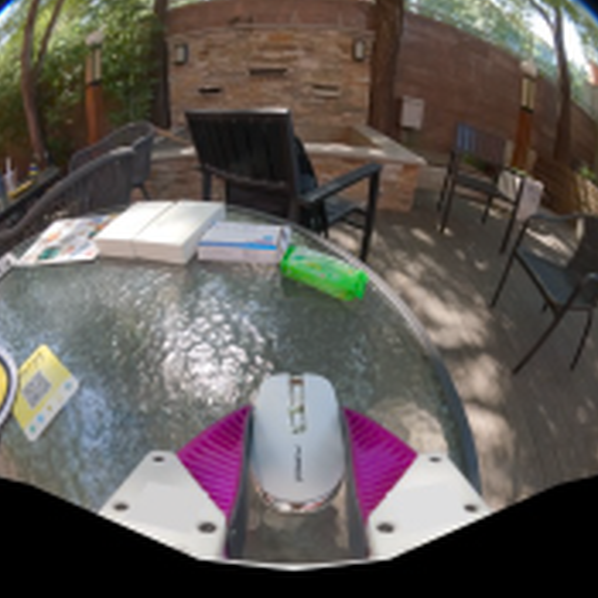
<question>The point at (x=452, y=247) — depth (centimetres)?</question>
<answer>About 189.2 centimetres.</answer>
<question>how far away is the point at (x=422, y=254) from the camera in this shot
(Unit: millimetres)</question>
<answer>About 1792 millimetres.</answer>
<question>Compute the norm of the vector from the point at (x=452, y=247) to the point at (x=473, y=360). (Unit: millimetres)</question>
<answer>About 1017 millimetres.</answer>
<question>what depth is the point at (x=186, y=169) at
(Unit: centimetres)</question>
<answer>About 199.2 centimetres.</answer>
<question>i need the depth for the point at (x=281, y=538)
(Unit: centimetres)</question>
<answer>About 13.2 centimetres.</answer>
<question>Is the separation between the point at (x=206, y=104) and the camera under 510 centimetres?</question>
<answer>Yes.</answer>
